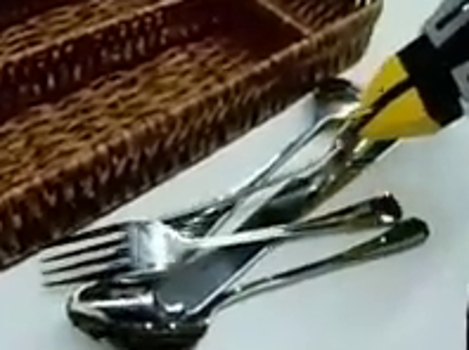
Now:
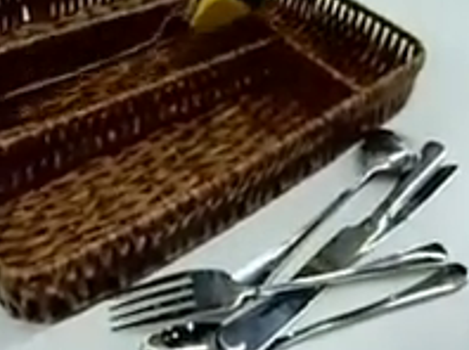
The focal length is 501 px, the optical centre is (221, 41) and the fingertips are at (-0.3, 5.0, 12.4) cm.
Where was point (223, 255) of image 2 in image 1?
[164, 206]
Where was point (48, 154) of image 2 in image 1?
out of view
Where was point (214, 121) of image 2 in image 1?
[159, 69]
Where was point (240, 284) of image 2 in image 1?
[181, 238]
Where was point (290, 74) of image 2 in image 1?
[241, 23]
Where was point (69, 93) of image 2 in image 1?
[11, 41]
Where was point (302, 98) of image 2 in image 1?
[252, 46]
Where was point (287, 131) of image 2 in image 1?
[232, 75]
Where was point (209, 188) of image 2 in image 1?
[143, 130]
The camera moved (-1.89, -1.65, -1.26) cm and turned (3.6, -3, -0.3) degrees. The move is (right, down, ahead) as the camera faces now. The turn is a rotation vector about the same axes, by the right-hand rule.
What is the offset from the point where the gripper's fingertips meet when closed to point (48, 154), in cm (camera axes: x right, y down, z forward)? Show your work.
In image 1: out of view, so can't triangulate
Depth ≈ 27.2 cm
Right of the camera ≈ -10.0 cm
Down from the camera ≈ 6.6 cm
From the fingertips = (right, down, depth) - fingertips = (-10.0, 6.6, 27.2) - (-0.3, 5.0, 12.4) = (-9.7, 1.6, 14.8) cm
Between the fingers? no
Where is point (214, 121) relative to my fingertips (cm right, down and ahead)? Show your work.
In image 1: (159, 69)
Lens distortion: small
Corrected for the turn = (159, 69) rotated by (-3.6, 3, 0.3) degrees = (185, 100)
Parallax in x = 185 - 214 = -29 px
Pixels from centre = 185 - 221 = -36 px
Depth = (focal length * move right - pixels from centre * move ahead) / parallax = (501 * (-1.89) - (-36) * (-1.26)) / (-29) = (-946.89 - 45.36) / (-29) = -992.25 / (-29) = 34.2 cm
Right of the camera = (x - centre x) * depth / focal length = (214 - 221) * 34.2 / 501 = -0.5 cm
Down from the camera = (y - centre y) * depth / focal length = (121 - 41) * 34.2 / 501 = 5.5 cm
From the fingertips = (right, down, depth) - fingertips = (-0.5, 5.5, 34.2) - (-0.3, 5.0, 12.4) = (-0.2, 0.5, 21.8) cm
Between the fingers? no
